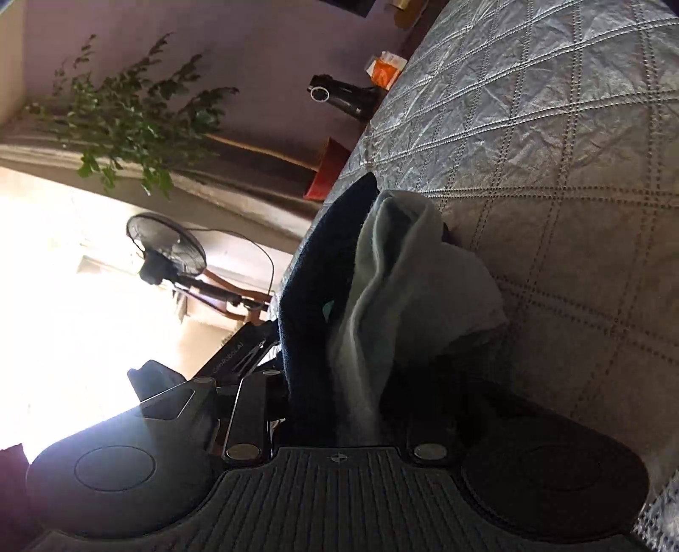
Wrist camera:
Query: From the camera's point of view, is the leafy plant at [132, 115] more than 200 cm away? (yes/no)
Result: no
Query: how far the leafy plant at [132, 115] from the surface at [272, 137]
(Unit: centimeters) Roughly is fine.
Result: The distance is about 64 cm.
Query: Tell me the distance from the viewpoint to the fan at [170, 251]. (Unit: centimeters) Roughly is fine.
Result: 121 cm.
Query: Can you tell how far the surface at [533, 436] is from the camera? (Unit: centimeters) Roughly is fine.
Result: Roughly 5 cm from the viewpoint.
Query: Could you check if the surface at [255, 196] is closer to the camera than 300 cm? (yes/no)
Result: yes
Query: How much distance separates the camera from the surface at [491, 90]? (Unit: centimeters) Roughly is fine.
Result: 17 cm.
